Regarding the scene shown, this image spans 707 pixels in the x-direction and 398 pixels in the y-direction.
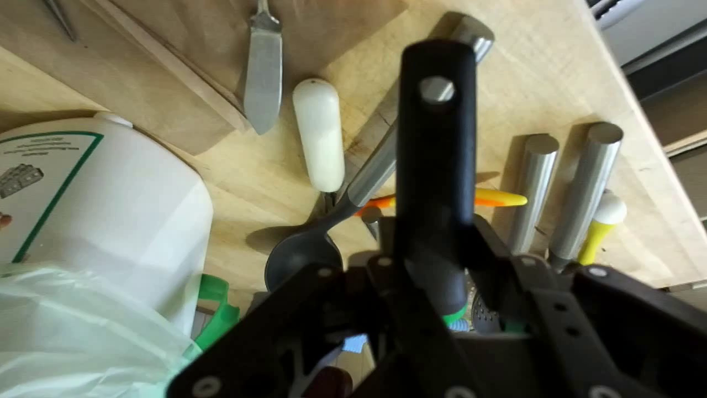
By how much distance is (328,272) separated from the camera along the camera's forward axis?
118 millimetres

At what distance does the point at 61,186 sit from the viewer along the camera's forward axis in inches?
9.68

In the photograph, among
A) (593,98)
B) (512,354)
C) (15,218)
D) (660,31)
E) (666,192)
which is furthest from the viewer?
(660,31)

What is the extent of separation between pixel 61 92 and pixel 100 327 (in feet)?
0.555

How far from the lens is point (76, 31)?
235 millimetres

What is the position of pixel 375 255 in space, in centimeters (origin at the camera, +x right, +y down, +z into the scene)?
(0.6, 1.8, 13.0)

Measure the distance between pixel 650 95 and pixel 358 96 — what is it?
370 millimetres

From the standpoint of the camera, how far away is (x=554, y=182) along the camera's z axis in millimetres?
335

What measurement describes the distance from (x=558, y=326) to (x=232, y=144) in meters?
0.273

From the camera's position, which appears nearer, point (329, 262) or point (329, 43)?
point (329, 43)

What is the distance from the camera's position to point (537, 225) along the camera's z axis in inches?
15.55

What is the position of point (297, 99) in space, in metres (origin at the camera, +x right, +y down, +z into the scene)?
(-0.036, -0.064, 0.254)

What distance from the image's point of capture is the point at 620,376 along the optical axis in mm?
73

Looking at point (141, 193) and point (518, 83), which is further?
point (141, 193)

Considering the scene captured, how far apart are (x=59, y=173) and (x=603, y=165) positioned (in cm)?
35.8

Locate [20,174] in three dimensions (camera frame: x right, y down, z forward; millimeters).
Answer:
(-209, -16, 253)

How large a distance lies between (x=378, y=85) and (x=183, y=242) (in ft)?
0.593

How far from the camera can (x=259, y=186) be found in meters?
0.361

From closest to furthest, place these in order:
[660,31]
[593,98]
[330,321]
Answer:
[330,321] → [593,98] → [660,31]

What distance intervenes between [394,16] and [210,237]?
32.8 centimetres

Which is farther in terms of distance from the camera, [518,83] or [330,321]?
[518,83]

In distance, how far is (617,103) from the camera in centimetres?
26.1

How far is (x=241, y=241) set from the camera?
456 mm
